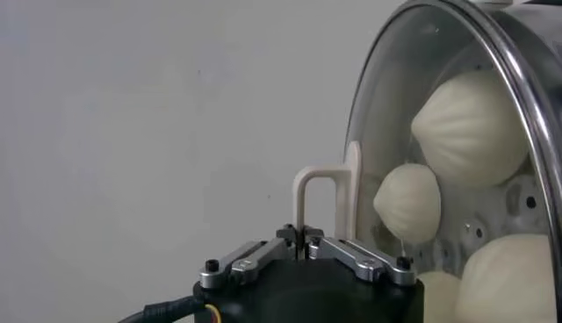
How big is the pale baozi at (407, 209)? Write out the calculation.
Actual size ≈ 7.4 cm
Opposite edges: (407, 164), (407, 241)
Size in pixels = 241 − 164 = 77 px
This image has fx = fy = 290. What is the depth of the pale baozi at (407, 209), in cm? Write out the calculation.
Distance = focal length × actual size / size in pixels = 290 × 7.4 / 77 = 27.9 cm
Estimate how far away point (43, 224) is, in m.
0.535
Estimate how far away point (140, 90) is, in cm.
51.2
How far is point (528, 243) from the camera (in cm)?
14.1
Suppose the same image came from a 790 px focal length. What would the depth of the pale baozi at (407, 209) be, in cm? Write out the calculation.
Distance = focal length × actual size / size in pixels = 790 × 7.4 / 77 = 75.9 cm
